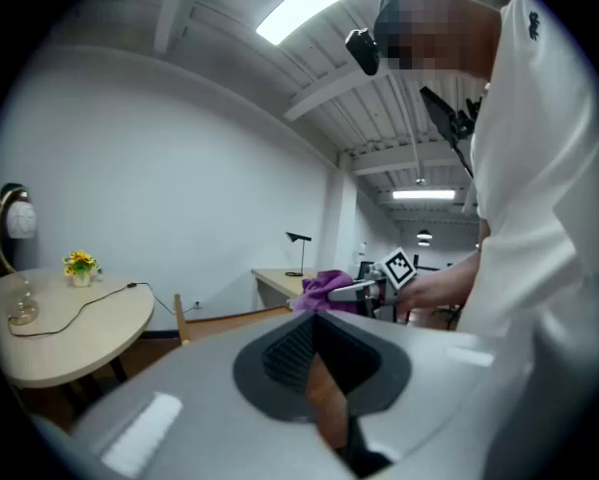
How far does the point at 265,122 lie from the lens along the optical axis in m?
1.479

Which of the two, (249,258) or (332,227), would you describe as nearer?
(249,258)

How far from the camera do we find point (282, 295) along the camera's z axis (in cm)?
184.5

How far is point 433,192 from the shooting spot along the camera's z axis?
1.856m

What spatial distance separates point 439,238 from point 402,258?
225.46 inches

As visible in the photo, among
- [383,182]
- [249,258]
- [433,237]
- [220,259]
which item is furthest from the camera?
[433,237]

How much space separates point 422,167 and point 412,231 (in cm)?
355.3

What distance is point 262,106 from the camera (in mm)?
1269

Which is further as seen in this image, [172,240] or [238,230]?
[238,230]

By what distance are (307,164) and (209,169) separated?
1338mm

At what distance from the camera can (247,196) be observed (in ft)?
4.816

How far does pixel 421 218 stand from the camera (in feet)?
13.255

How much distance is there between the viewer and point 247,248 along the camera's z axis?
4.949 ft

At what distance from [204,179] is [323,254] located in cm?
192.2

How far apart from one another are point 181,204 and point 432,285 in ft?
5.237

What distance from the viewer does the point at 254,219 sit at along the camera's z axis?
1.540 metres

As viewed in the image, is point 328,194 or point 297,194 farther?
point 328,194

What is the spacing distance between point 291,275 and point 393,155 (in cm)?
234.5

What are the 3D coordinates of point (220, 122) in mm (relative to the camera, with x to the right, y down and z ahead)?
(-819, -1203, 1147)

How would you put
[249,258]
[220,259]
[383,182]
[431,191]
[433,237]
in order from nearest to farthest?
[220,259], [249,258], [431,191], [383,182], [433,237]

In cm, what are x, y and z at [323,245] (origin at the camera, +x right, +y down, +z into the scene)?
(39.7, 9.6, 237.1)

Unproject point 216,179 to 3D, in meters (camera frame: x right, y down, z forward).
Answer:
(-0.798, -0.581, 1.236)

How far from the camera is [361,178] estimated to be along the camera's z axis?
311.8cm
